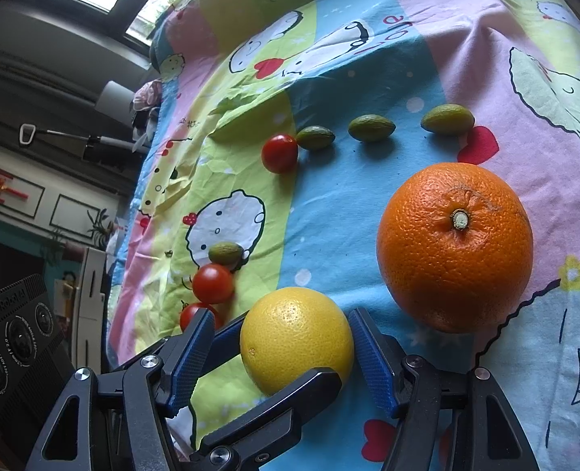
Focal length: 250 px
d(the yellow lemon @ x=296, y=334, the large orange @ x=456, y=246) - 6.6 cm
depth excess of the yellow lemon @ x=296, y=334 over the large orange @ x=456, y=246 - 3.2 cm
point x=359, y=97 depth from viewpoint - 15.5 cm
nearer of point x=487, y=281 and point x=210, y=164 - point x=487, y=281
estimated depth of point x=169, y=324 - 17.9 cm
